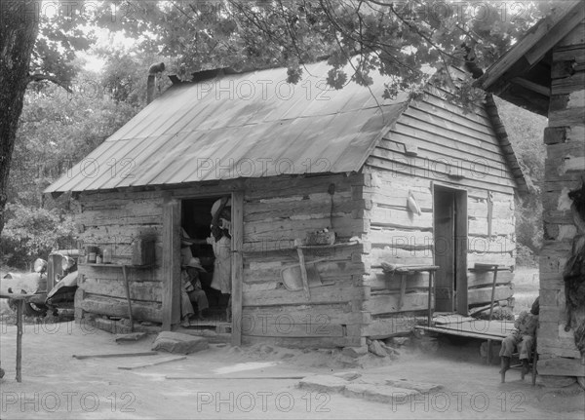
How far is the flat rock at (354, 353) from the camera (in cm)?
1007.0
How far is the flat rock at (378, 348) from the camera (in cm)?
1023.4
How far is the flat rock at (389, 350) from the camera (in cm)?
1042.2
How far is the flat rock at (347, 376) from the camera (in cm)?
894.5
